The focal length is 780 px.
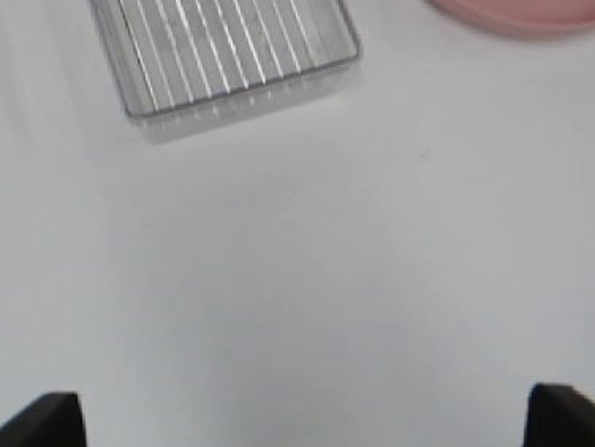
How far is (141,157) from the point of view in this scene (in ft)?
1.476

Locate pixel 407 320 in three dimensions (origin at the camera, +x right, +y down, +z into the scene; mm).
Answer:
(61, 54, 435)

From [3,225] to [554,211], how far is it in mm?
314

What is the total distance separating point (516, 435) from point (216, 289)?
0.182 m

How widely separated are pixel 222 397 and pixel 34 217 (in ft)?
0.473

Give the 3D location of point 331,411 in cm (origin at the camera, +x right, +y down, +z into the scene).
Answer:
(1.8, 10.1, 41.8)

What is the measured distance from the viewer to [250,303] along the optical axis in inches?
16.98

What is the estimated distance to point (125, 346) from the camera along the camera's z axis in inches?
16.54

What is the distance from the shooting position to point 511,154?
1.531 feet

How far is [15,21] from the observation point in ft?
1.531

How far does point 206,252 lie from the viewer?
43.7 cm

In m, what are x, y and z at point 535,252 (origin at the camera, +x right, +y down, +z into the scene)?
(0.138, 0.017, 0.451)

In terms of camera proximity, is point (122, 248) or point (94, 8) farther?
point (94, 8)

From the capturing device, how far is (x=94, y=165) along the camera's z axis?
0.447m

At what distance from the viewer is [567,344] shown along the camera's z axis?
438 millimetres

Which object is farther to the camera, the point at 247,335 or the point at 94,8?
the point at 94,8

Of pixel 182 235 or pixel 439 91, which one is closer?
pixel 182 235

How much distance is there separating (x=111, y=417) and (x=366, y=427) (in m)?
0.135

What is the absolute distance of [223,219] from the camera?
17.46 inches

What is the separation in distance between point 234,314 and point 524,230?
175 millimetres

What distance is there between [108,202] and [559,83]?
28.0 cm
